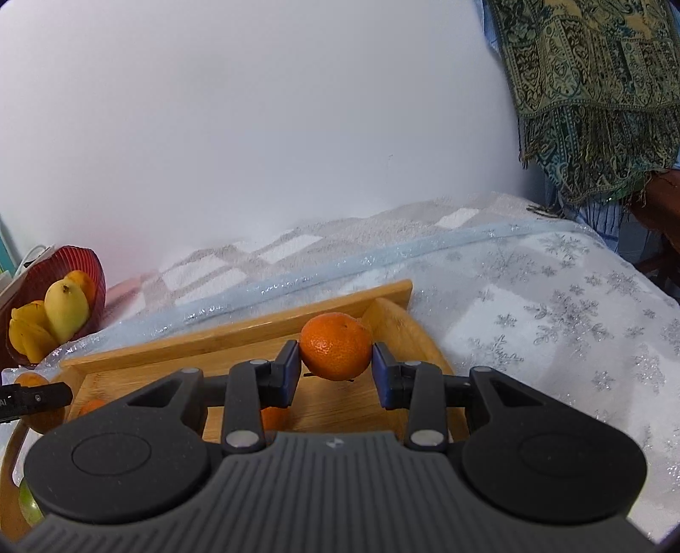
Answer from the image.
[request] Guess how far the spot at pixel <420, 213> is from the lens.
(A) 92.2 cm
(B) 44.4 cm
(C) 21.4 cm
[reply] (B) 44.4 cm
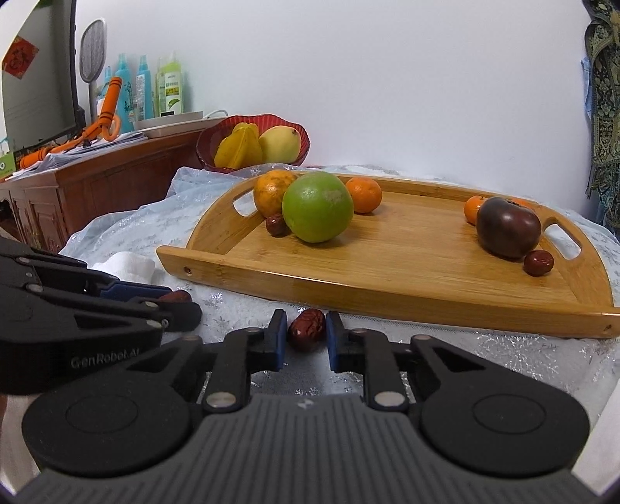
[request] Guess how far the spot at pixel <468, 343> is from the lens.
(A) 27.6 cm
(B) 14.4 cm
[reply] (B) 14.4 cm
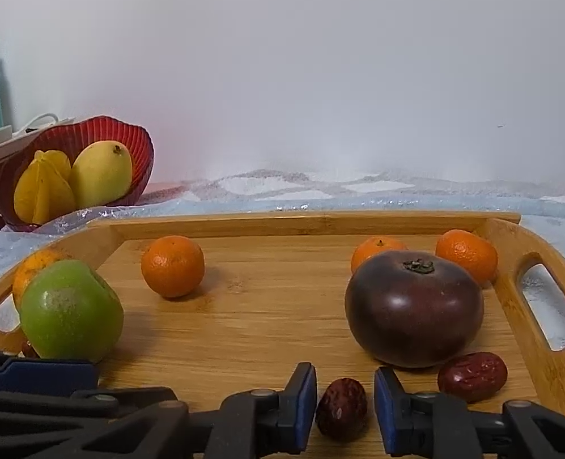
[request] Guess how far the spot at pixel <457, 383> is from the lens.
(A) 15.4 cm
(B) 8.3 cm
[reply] (A) 15.4 cm
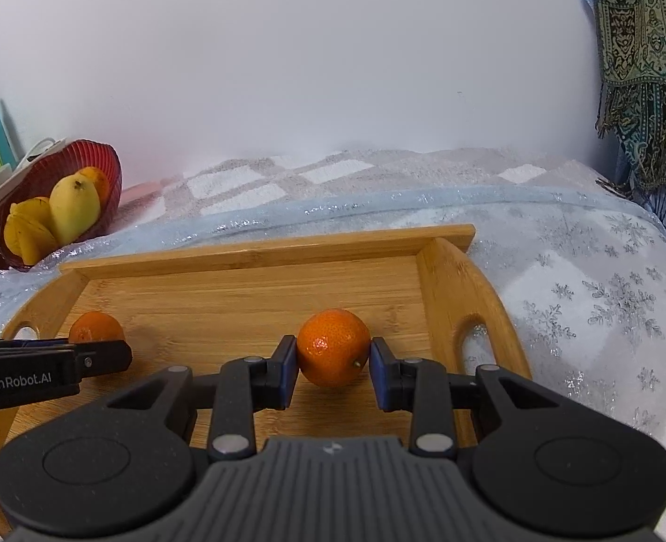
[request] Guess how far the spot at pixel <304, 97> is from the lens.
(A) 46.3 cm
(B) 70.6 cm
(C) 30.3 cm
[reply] (A) 46.3 cm
